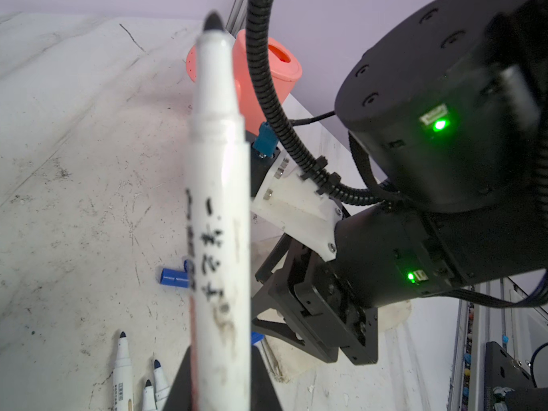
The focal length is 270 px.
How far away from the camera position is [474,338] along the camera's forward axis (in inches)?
18.18

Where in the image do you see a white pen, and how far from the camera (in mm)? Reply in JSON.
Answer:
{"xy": [217, 221], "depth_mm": 53}

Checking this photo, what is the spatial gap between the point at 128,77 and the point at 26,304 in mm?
310

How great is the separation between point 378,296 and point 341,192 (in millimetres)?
62

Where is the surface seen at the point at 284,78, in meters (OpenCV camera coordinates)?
(0.010, -0.145, 0.337)

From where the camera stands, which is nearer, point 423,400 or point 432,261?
point 432,261

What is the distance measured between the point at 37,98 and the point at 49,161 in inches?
3.46

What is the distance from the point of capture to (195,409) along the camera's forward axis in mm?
59

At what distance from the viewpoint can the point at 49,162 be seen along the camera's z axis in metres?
0.230

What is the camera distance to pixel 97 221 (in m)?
0.228

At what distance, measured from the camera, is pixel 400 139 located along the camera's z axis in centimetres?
11.6

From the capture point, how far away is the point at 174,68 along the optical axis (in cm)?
43.1

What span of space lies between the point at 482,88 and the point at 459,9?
0.030 metres

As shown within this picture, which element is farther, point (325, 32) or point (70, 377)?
point (325, 32)

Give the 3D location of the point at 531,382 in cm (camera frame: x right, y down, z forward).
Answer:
(34.3, 22.7, 43.9)

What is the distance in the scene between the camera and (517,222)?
136 millimetres

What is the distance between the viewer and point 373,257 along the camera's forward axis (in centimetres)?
16.9

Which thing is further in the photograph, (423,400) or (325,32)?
(325,32)
